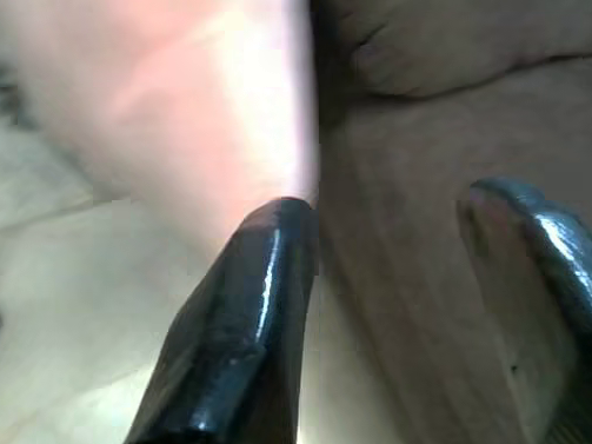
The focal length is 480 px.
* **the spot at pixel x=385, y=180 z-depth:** 41.1 cm
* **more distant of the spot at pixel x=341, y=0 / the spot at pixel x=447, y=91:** the spot at pixel x=447, y=91
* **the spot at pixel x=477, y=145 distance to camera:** 39.3 cm
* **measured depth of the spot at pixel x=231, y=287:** 6.6 cm
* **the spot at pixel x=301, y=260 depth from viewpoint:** 7.3 cm
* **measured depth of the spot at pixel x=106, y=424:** 64.9 cm
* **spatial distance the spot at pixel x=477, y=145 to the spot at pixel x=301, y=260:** 36.2 cm
